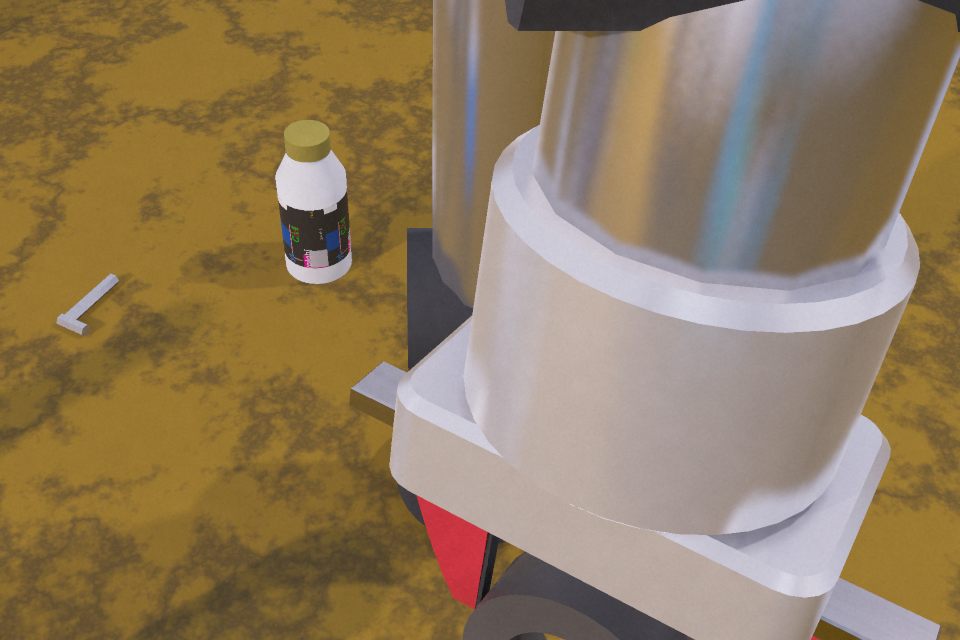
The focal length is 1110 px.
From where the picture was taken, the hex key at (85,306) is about 30 inches away.
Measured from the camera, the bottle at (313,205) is 29 inches away.
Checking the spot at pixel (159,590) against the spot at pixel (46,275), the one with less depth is the spot at pixel (159,590).
